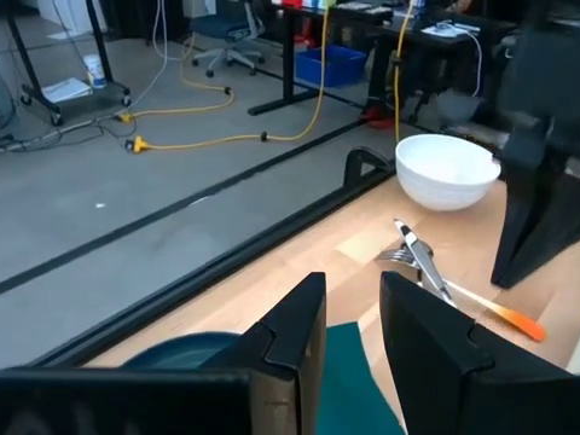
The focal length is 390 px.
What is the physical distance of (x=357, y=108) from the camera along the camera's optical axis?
318.0cm

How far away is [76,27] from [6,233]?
3211 mm

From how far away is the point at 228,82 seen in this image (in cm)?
359.4

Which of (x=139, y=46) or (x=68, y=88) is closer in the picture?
(x=68, y=88)

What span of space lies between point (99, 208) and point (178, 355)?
1947mm

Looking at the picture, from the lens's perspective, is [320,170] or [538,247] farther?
[320,170]

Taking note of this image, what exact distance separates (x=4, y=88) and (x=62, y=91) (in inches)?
15.55

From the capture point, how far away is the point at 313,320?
0.073 m

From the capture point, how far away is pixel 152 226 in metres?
1.951

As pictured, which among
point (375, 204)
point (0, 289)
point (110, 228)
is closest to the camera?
point (375, 204)

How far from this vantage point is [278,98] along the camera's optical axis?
10.847ft

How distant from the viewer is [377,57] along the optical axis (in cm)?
272.3

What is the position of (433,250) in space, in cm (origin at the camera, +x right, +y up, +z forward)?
(19.2, -4.4, 51.4)

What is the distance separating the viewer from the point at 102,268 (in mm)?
1714

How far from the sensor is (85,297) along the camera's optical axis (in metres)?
1.577

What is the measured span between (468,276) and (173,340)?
350 millimetres

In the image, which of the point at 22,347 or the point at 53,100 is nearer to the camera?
the point at 22,347

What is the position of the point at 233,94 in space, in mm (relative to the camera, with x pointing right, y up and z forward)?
(-477, 1050, 3379)

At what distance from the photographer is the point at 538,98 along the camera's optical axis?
0.569 feet

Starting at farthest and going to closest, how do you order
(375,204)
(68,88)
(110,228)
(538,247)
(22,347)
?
(68,88), (110,228), (22,347), (375,204), (538,247)

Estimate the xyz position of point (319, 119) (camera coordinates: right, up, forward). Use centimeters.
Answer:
(22.9, 75.0, 298.5)

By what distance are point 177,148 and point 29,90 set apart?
4.660 feet

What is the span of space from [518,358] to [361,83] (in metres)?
3.763
